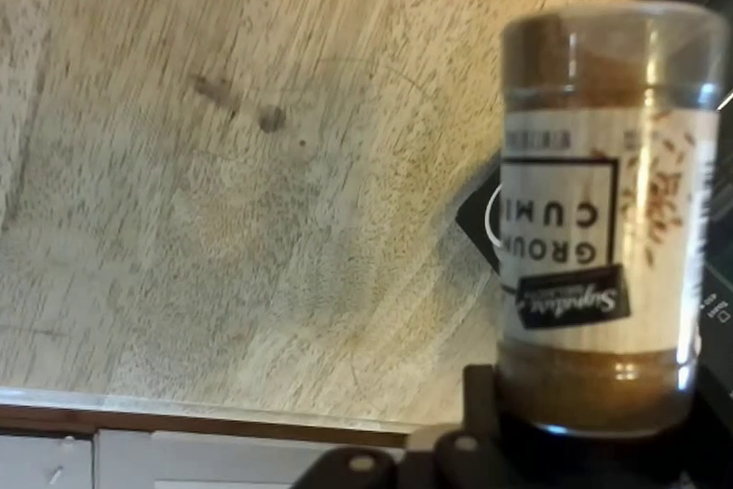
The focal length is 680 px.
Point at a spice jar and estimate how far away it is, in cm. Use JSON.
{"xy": [610, 66], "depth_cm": 11.5}
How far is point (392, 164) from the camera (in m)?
0.367
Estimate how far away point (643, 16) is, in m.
0.113
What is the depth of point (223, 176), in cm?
33.6
